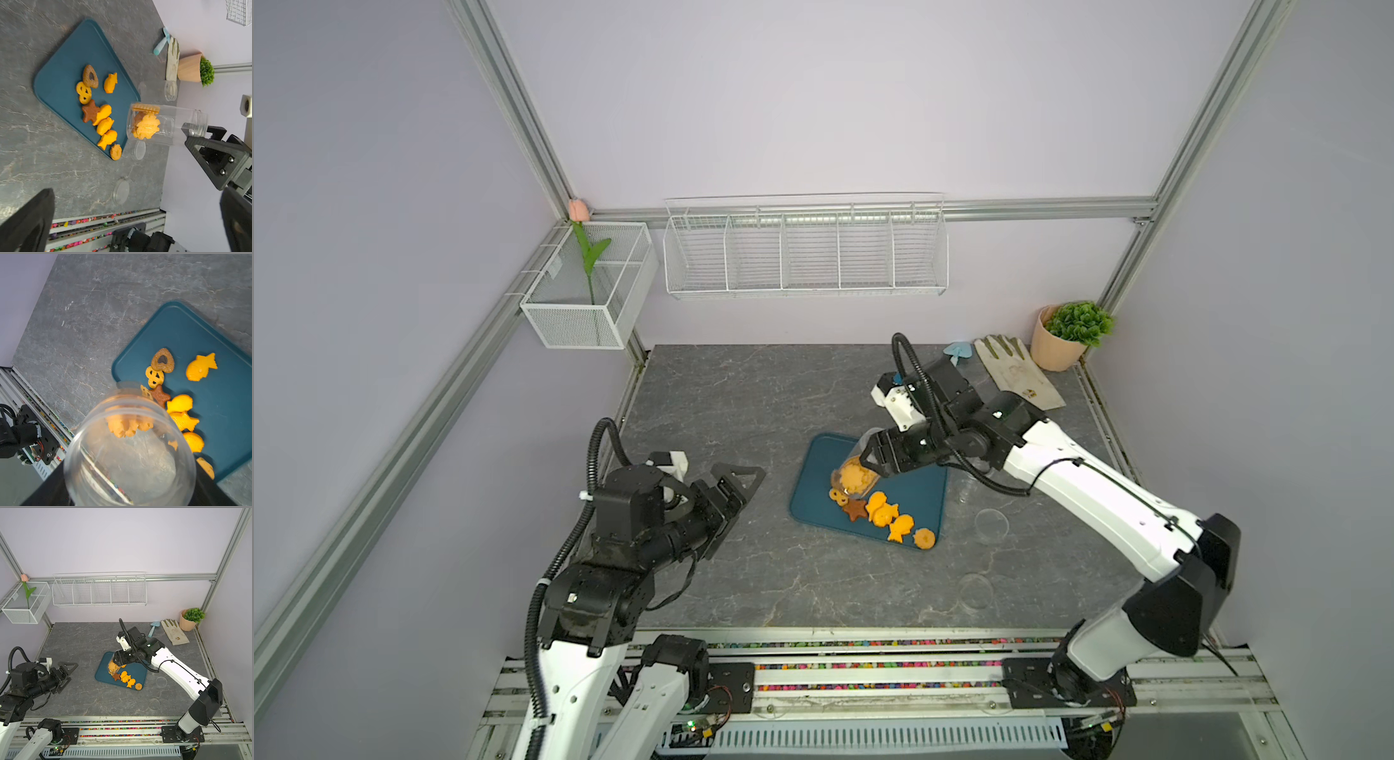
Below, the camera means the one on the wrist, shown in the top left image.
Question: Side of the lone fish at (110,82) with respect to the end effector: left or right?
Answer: Left

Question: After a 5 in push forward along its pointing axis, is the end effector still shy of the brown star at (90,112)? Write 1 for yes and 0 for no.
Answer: 1

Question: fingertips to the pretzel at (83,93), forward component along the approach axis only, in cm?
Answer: 27.7 cm

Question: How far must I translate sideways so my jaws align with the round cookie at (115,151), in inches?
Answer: 1.9 in left

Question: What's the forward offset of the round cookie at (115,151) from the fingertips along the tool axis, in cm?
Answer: 28.9 cm

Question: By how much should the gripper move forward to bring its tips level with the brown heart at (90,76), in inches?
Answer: 11.9 in

